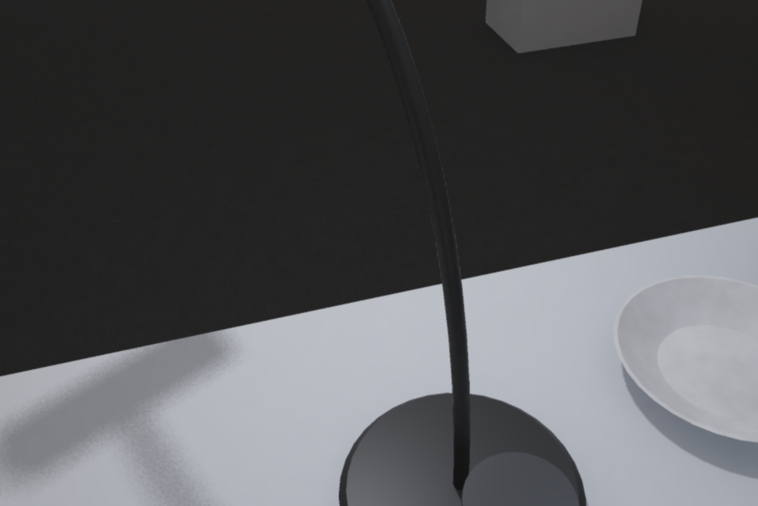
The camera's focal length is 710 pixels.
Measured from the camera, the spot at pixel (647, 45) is 254.4 centimeters away.
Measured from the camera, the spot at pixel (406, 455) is 44.6 centimeters away.
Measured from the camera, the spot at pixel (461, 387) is 37.1 centimeters away.
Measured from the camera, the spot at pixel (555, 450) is 44.5 centimeters away.
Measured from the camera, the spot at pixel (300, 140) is 211.0 centimeters away.
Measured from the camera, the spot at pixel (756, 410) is 48.0 centimeters away.
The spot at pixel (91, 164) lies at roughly 204.8 centimeters from the camera.
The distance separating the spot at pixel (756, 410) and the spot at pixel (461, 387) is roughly 24.1 centimeters.
